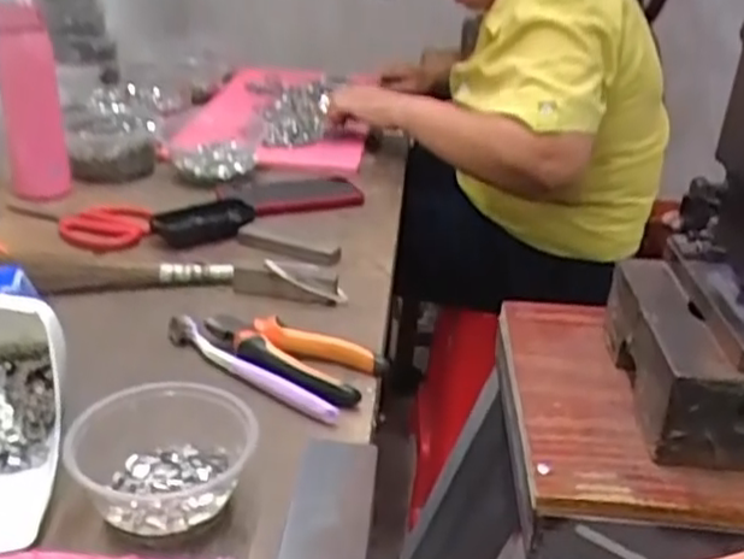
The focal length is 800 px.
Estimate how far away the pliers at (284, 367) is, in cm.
62.9
